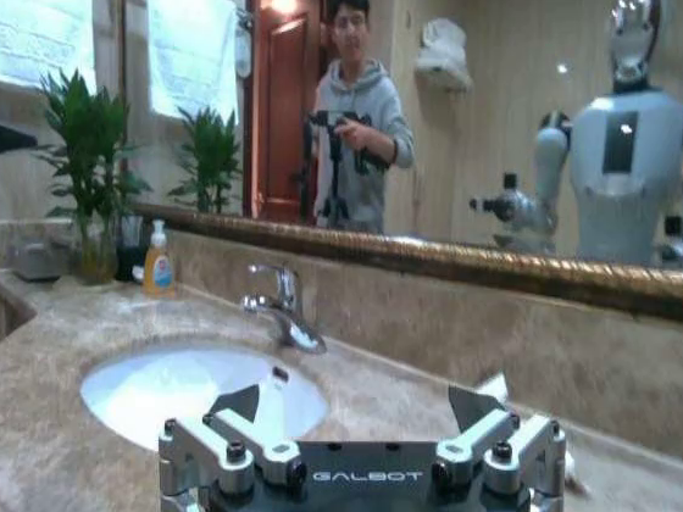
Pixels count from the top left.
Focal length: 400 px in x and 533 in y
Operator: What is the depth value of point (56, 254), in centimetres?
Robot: 123.8 cm
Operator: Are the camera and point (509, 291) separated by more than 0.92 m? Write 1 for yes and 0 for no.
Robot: 0
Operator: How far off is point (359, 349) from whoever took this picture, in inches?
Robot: 32.0 in
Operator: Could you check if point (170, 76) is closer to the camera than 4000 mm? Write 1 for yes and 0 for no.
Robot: 1
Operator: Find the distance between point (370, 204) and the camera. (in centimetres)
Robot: 162.7 cm
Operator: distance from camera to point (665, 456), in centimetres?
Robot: 49.1 cm
